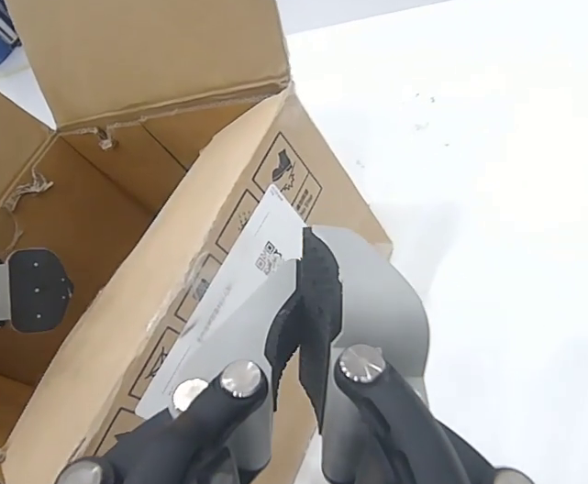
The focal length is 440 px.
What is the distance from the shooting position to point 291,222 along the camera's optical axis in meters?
0.248

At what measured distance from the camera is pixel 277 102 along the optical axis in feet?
0.778

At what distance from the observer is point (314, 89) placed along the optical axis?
1.725ft

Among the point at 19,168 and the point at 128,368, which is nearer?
the point at 128,368

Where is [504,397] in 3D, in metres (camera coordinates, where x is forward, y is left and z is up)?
(0.239, -0.118, -0.089)

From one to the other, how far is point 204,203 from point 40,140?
0.277 m

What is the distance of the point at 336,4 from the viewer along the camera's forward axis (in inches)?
79.84

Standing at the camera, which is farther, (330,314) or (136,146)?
(136,146)

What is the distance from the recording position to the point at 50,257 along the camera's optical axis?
32.0 cm

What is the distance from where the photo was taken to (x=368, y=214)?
304 millimetres

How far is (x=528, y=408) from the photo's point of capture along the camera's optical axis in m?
0.229

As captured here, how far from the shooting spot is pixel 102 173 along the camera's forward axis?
0.446 meters

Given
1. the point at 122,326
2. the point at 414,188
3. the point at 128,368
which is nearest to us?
the point at 128,368

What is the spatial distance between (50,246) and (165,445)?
410 millimetres

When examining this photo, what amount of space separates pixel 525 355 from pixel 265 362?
0.213 m

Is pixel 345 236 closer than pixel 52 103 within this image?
Yes

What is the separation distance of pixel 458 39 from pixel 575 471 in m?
0.395

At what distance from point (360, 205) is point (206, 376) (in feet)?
0.728

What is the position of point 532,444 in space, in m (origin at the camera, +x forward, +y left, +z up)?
(0.219, -0.125, -0.107)

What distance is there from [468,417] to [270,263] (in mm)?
144

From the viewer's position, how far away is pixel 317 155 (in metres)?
0.255

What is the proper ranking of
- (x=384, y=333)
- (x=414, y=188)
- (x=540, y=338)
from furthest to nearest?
(x=414, y=188) → (x=540, y=338) → (x=384, y=333)

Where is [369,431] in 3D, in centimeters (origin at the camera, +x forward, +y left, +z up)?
(7.7, -1.3, -3.4)
